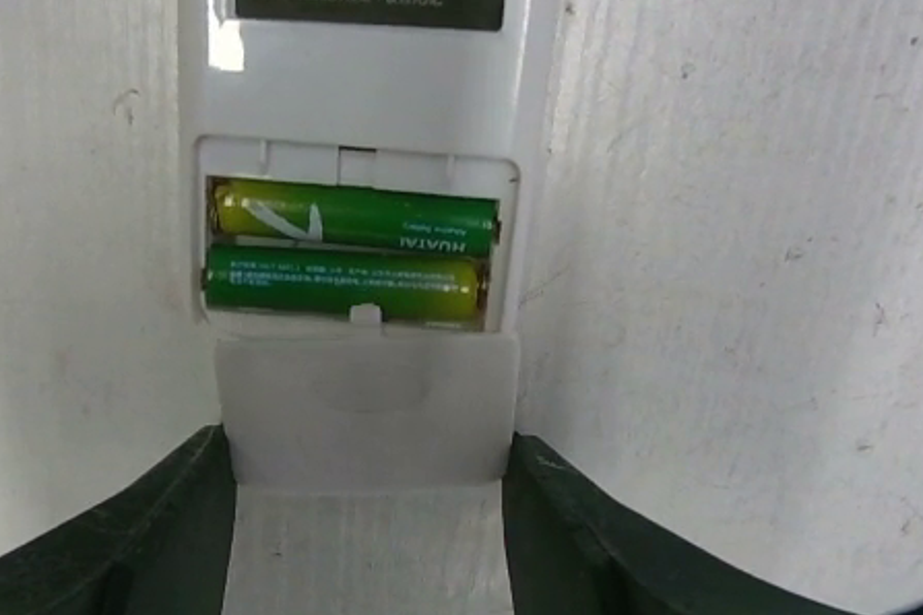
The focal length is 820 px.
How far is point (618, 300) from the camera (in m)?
0.141
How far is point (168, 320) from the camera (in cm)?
14.5
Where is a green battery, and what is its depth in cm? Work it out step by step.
Position in the image: (252, 209)
Edge pixels: (211, 204), (499, 229)
Apparent span = √((499 - 211)² + (229 - 204)²) = 289 px
Actual span ≈ 4.4 cm
Depth = focal length · actual span / apparent span = 820 · 4.4 / 289 = 12.5 cm
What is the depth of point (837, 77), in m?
0.128
